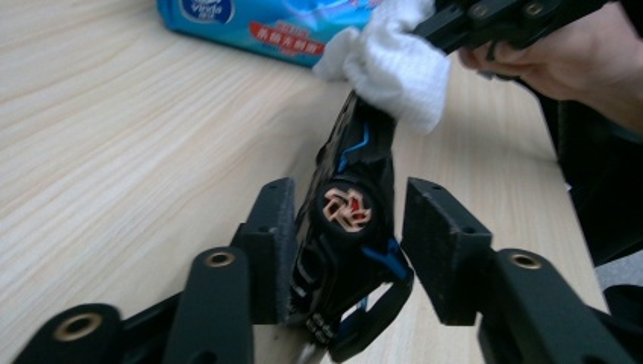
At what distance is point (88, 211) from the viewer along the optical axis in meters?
0.144

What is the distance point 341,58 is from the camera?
16.5 centimetres

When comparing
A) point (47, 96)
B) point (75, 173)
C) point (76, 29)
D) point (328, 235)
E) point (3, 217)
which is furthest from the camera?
point (76, 29)

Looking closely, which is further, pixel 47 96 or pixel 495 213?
pixel 495 213

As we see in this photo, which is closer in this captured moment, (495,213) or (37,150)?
(37,150)

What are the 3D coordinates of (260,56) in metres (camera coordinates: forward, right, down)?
(0.270, -0.051, -0.103)

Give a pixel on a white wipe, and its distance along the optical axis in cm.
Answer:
(395, 64), 13.7 cm

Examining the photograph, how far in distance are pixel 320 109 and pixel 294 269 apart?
0.568 ft

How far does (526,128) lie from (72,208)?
40.7 cm

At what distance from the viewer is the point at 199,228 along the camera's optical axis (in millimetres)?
157

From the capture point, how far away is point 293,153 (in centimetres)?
21.1

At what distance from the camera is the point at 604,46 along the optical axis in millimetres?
192

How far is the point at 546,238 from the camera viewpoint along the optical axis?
24.4cm

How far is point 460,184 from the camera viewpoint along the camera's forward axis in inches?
9.89

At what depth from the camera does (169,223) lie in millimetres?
153

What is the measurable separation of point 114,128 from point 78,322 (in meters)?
0.151

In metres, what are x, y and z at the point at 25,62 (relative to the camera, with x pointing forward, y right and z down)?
(0.185, -0.167, -0.067)

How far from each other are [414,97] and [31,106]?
0.625 ft
